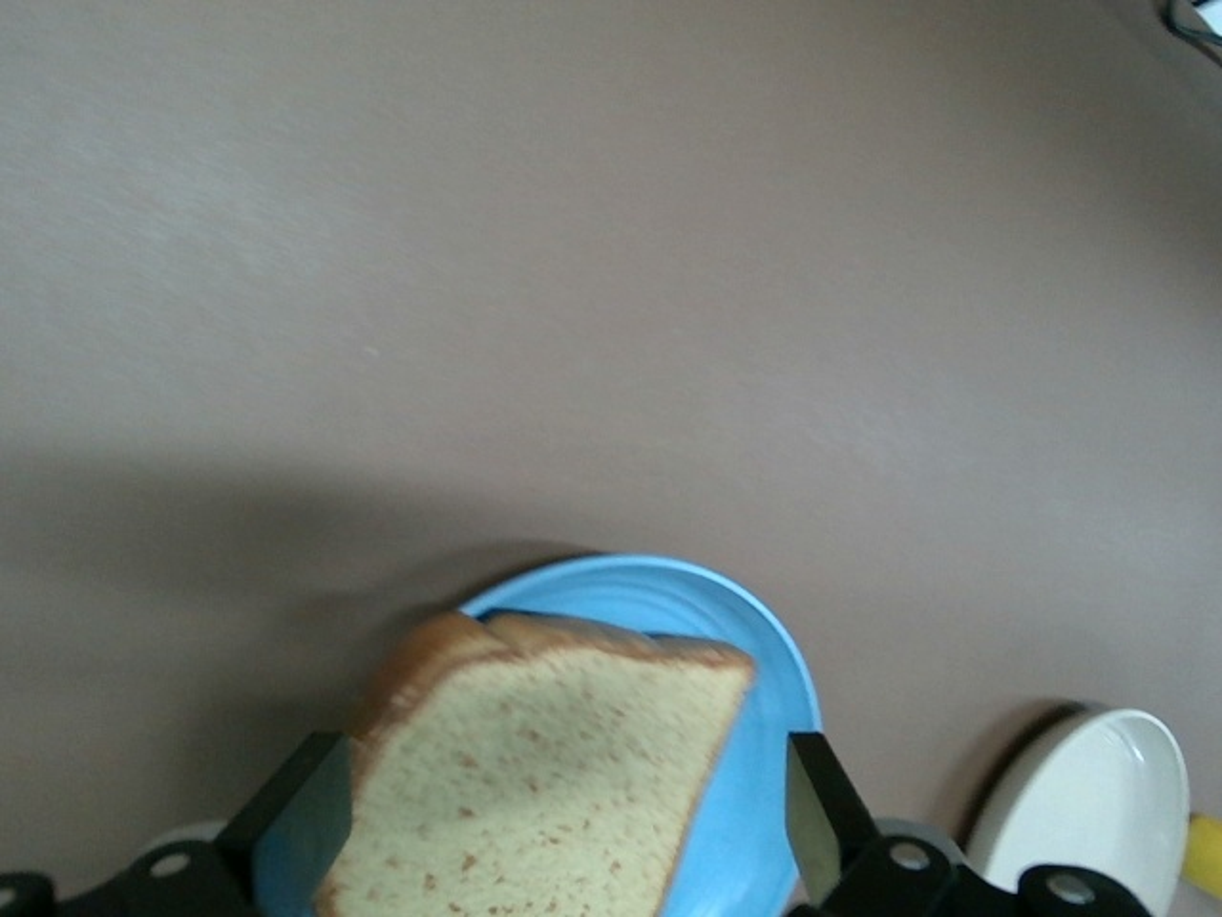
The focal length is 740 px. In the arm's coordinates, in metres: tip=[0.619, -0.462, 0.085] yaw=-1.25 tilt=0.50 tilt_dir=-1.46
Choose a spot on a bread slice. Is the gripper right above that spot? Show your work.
Bread slice: pixel (537, 753)
Spot straight below the gripper: (498, 662)
Gap right in the image ≈ 0.012 m
Gap up in the image ≈ -0.034 m
Image right, in the arm's axes = (cos(yaw), sin(yaw)) = (cos(-1.25), sin(-1.25)) = (0.315, -0.949)
Image up, in the arm's axes = (-sin(yaw), cos(yaw)) = (0.949, 0.315)
Move = gap right × image right + gap up × image up = 0.012 × (0.315, -0.949) + (-0.034) × (0.949, 0.315) = (-0.028, -0.022) m
Target = tip + move = (0.619, -0.462) + (-0.028, -0.022) = (0.591, -0.484) m
Length of the move = √((-0.028)² + (-0.022)²) = 0.036 m
Lined up (within 0.02 m)? 0.036 ≥ 0.02, so no
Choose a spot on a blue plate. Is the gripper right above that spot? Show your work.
Blue plate: pixel (736, 870)
Spot straight below the gripper: (498, 662)
Gap right in the image ≈ 0.103 m
Gap up in the image ≈ -0.127 m
Image right, in the arm's axes = (cos(yaw), sin(yaw)) = (cos(-1.25), sin(-1.25)) = (0.315, -0.949)
Image up, in the arm's axes = (-sin(yaw), cos(yaw)) = (0.949, 0.315)
Move = gap right × image right + gap up × image up = 0.103 × (0.315, -0.949) + (-0.127) × (0.949, 0.315) = (-0.088, -0.138) m
Target = tip + move = (0.619, -0.462) + (-0.088, -0.138) = (0.531, -0.600) m
Length of the move = √((-0.088)² + (-0.138)²) = 0.164 m
Lined up (within 0.02 m)? 0.164 ≥ 0.02, so no
